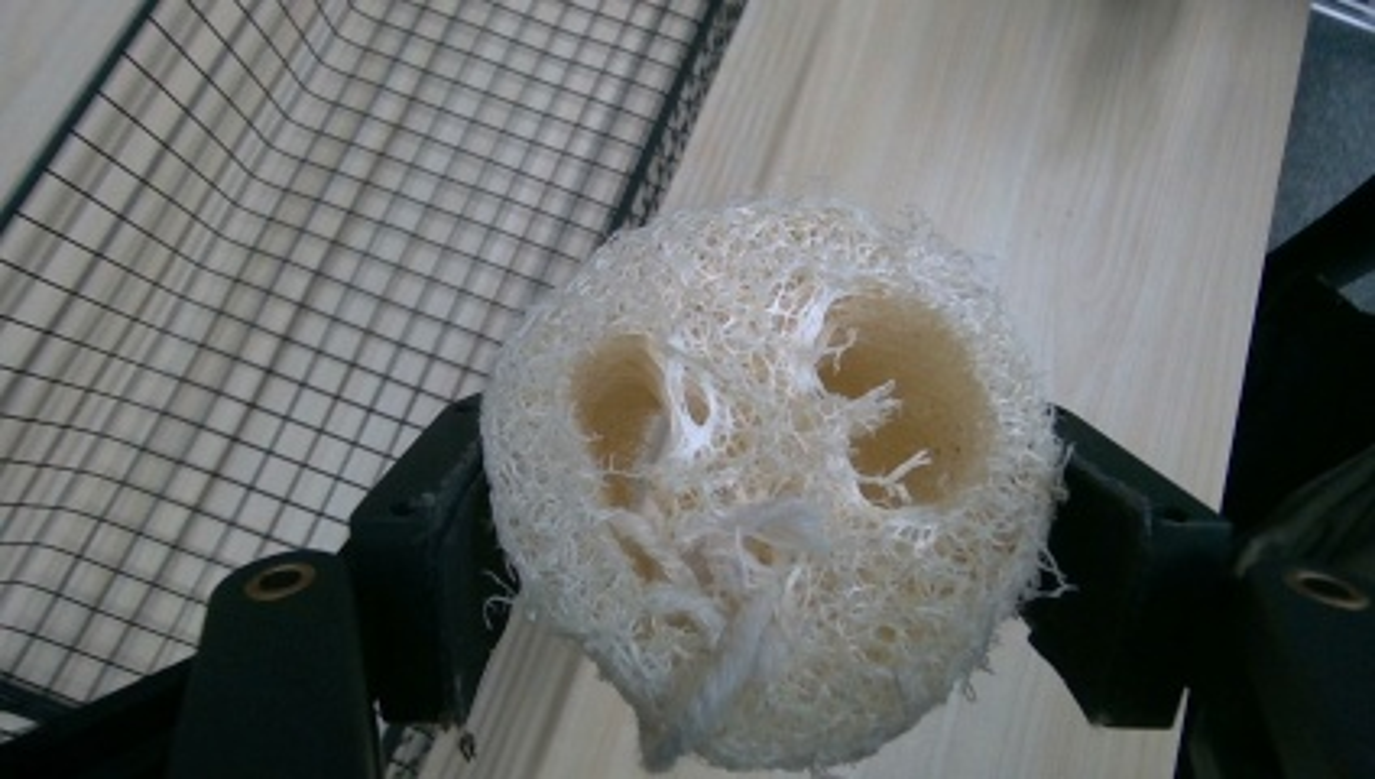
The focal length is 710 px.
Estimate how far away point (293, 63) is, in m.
0.28
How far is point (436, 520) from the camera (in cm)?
6.6
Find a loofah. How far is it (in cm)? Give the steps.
Position in the image: (770, 446)
Edges: (610, 241), (944, 696)
Span in pixels = sqrt((944 - 610)**2 + (696 - 241)**2) = 564 px
Physical span ~ 5.1 cm
Distance = focal length * physical span / span in pixels = 710 * 5.1 / 564 = 6.4 cm
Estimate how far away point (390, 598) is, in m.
0.07
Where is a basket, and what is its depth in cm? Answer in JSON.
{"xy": [332, 170], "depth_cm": 26.8}
